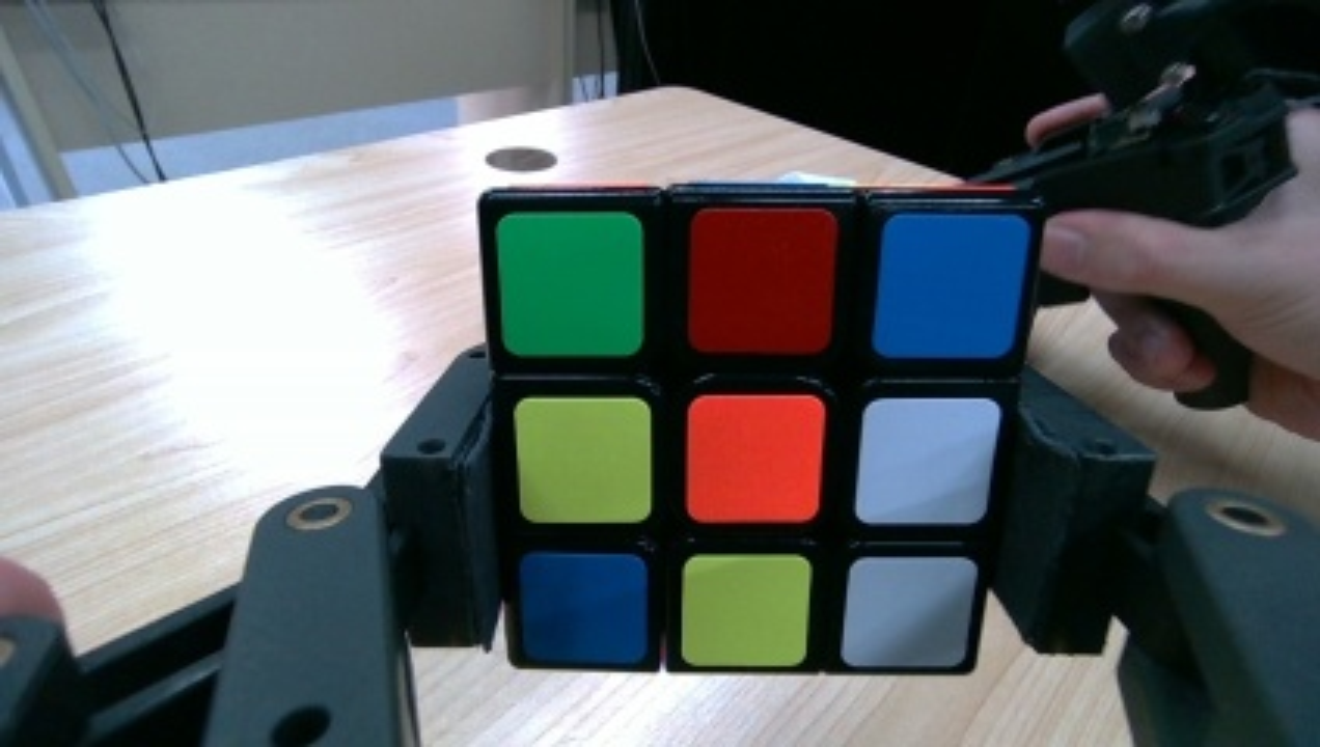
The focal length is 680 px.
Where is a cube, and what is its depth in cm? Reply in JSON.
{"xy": [754, 427], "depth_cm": 8.1}
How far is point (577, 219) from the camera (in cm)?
7.7
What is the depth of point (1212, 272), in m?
0.193
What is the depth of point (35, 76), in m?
1.141
